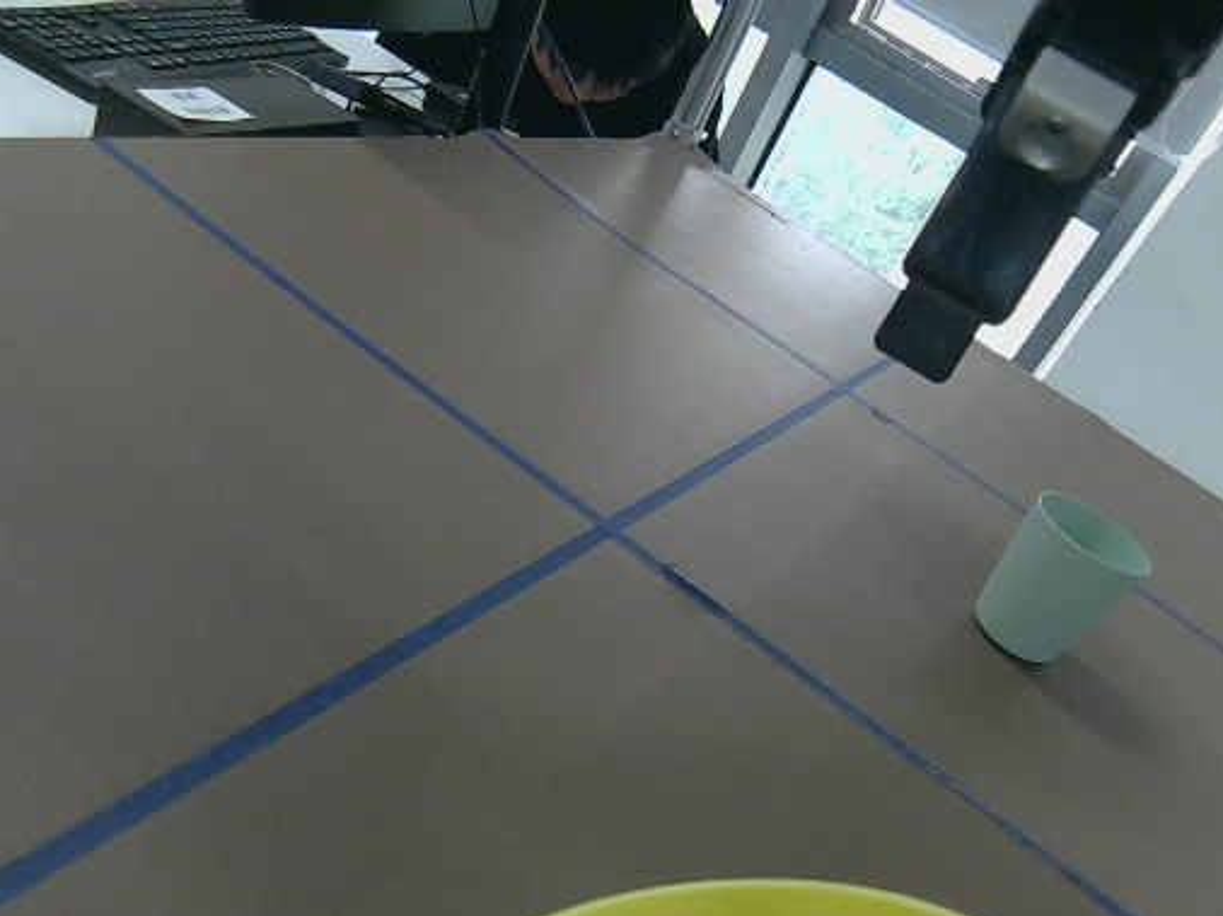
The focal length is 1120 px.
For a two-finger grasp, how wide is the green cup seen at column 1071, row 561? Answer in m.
0.07 m
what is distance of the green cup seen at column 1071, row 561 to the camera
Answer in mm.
635 mm
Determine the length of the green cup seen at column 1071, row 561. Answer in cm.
10 cm
